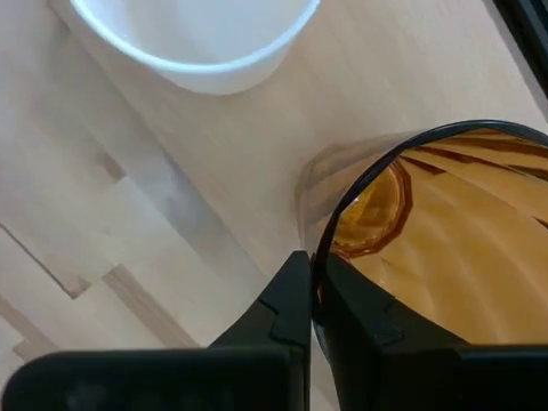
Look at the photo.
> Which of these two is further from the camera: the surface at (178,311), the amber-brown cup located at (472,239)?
The surface at (178,311).
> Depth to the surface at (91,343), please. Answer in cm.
27.2 centimeters.
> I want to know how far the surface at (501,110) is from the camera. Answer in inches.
8.6 inches.
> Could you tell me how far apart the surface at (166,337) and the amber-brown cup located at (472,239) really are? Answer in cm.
22.2 centimeters.
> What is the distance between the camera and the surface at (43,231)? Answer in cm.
25.6 centimeters.
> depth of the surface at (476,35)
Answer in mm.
210 millimeters.
